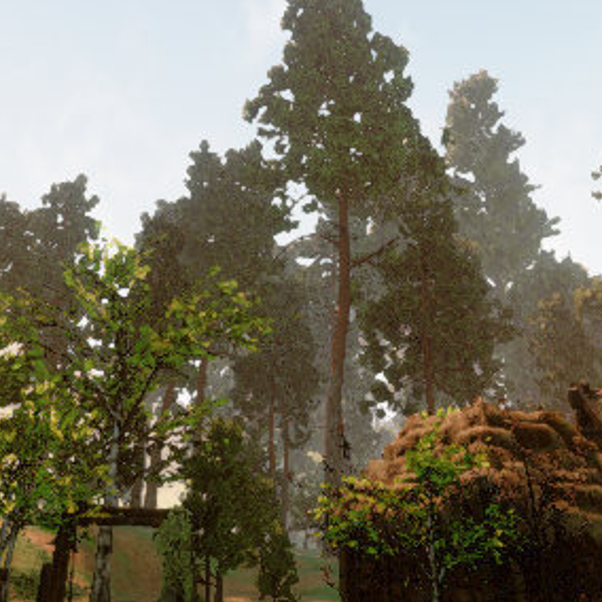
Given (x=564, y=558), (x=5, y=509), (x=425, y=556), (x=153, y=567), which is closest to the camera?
(x=5, y=509)

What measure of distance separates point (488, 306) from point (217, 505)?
43.1 meters

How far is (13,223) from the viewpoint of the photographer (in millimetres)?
58116

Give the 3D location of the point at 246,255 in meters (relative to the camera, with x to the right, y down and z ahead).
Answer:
(-5.45, -4.88, 65.73)

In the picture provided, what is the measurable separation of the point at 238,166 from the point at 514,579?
56.9 meters

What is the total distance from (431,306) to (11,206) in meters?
37.6

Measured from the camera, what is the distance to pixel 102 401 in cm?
2595

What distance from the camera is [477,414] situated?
1950cm

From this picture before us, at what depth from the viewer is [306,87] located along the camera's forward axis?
62704 millimetres

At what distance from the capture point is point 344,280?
201 feet

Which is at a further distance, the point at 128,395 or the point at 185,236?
the point at 185,236

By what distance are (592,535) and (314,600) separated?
1070 inches

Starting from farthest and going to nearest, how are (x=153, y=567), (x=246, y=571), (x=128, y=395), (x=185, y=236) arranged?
(x=185, y=236), (x=246, y=571), (x=153, y=567), (x=128, y=395)

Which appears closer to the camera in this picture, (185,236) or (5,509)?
(5,509)

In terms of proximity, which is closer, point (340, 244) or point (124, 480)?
point (124, 480)

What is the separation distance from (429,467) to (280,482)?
55.5 metres

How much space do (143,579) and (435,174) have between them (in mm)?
38170

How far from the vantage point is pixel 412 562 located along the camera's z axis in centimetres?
1901

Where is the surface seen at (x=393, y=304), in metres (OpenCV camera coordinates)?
(6.96, -0.27, 54.42)

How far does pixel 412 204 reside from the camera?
6231 cm

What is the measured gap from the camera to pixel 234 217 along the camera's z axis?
6719 centimetres

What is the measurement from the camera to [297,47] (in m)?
62.4

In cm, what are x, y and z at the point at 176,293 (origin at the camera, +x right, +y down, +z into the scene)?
(-1156, -113, 6224)
